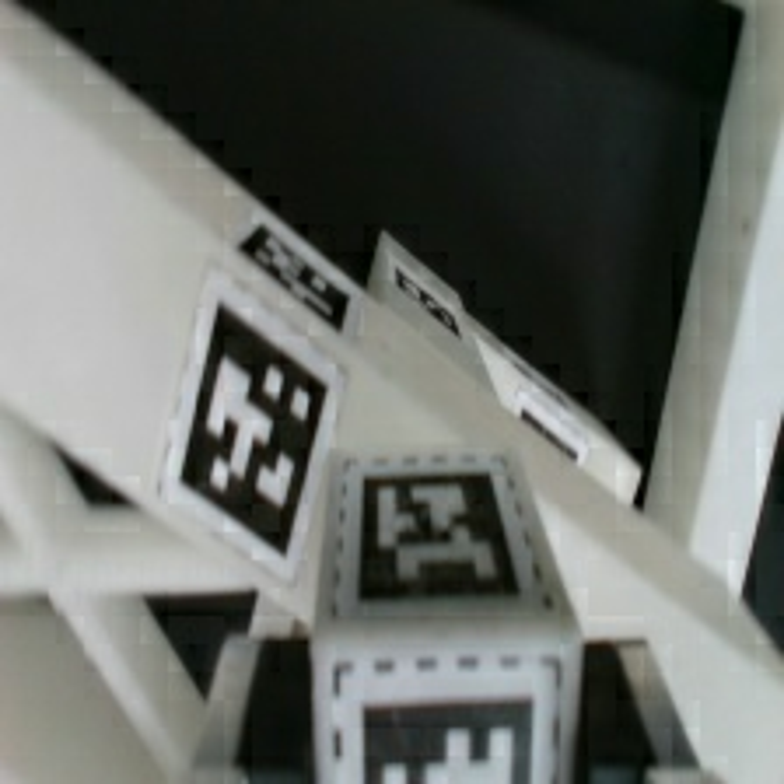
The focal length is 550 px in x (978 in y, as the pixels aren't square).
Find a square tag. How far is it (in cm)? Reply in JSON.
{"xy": [253, 421], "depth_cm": 11.5}
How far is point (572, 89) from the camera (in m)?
0.182
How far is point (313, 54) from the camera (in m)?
0.178
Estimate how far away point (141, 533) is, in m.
0.136
